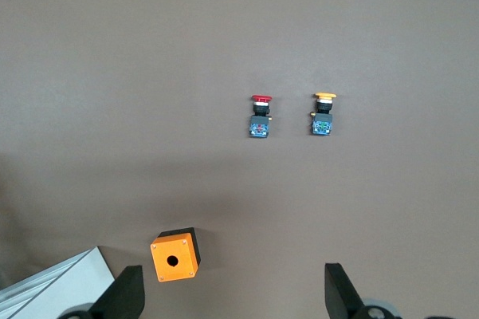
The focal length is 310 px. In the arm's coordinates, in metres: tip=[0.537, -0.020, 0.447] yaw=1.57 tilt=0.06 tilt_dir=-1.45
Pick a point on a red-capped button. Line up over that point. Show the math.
Red-capped button: pixel (259, 116)
Going straight down, the gripper lands at: (259, 159)
Gap right in the image: about 0.001 m
Gap up in the image: about 0.083 m
Image right, in the arm's axes = (cos(yaw), sin(yaw)) = (cos(1.57), sin(1.57)) = (0.001, 1.000)
Image up, in the arm's axes = (-sin(yaw), cos(yaw)) = (-1.000, 0.001)
Move = gap right * image right + gap up * image up = 0.001 * (0.001, 1.000) + 0.083 * (-1.000, 0.001) = (-0.083, 0.001) m
New position = tip + move = (0.537, -0.020) + (-0.083, 0.001) = (0.454, -0.019) m
Length of the move = sqrt((-0.083)^2 + 0.001^2) = 0.083 m
Lined up before moving (within 0.02 m)? 0.083 >= 0.02, so no
